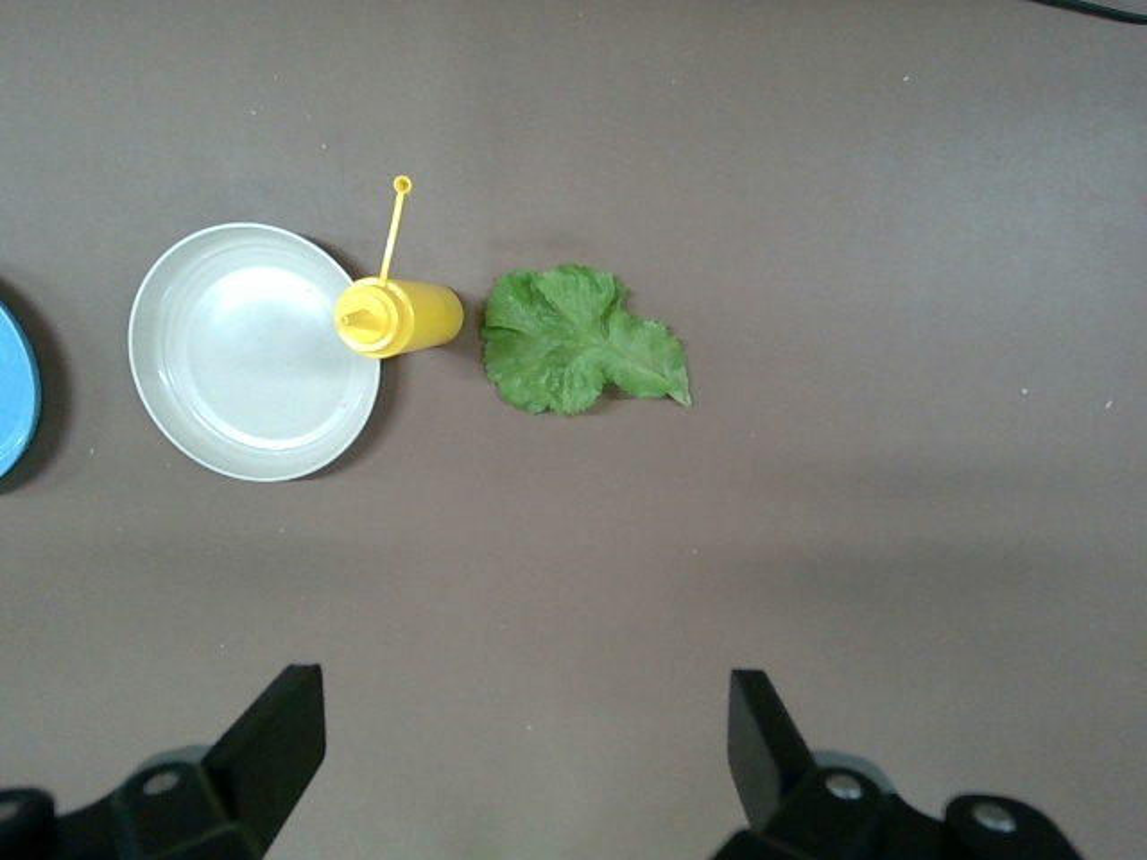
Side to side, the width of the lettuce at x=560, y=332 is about 140 millimeters.
